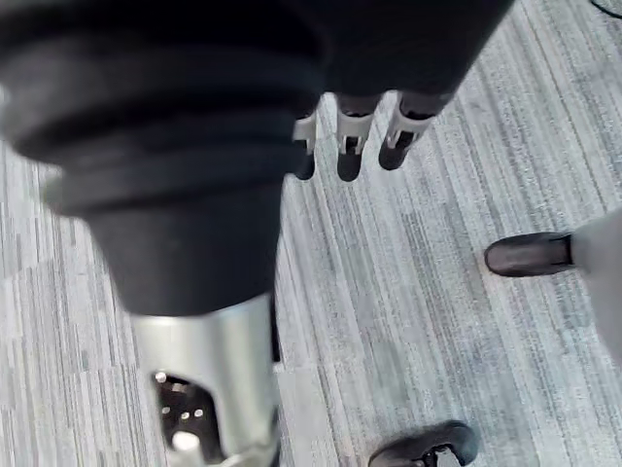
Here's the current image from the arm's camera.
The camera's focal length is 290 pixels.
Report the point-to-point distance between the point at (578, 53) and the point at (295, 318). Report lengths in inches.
27.3 inches

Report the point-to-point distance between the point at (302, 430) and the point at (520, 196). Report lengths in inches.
23.5 inches

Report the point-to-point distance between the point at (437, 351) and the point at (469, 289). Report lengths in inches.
4.8 inches

